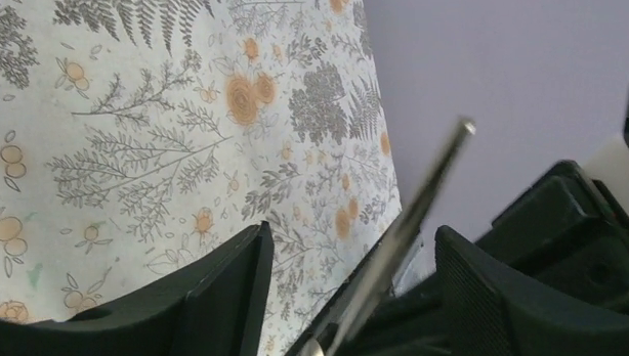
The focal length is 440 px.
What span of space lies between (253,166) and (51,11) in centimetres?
19.1

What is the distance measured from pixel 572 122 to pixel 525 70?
0.373 feet

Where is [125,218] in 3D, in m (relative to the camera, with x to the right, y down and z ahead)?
(-0.116, 0.025, 0.284)

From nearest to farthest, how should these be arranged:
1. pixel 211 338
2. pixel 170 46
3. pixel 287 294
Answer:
pixel 211 338, pixel 170 46, pixel 287 294

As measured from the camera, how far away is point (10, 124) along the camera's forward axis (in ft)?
0.763

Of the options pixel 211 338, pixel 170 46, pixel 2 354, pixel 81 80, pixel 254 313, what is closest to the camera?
pixel 2 354

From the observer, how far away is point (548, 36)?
2.126 feet

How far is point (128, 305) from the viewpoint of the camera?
0.082 meters

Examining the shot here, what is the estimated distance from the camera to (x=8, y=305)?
224mm

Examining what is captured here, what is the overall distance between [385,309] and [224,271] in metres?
0.100

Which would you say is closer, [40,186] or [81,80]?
[40,186]

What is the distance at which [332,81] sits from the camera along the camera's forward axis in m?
0.564

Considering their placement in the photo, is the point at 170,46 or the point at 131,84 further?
the point at 170,46

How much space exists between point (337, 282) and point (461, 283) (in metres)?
0.428

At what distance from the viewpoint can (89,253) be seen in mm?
261

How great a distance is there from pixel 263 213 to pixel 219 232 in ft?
0.206

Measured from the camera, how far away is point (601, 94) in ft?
2.099

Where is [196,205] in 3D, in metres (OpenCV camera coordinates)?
(-0.087, 0.020, 0.337)

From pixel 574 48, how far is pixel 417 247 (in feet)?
1.396

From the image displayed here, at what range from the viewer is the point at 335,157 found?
1.805 feet

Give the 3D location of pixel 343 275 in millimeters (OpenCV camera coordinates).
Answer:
(37, 119, 537)

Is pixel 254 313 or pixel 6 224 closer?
pixel 254 313

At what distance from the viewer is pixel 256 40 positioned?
0.427 metres
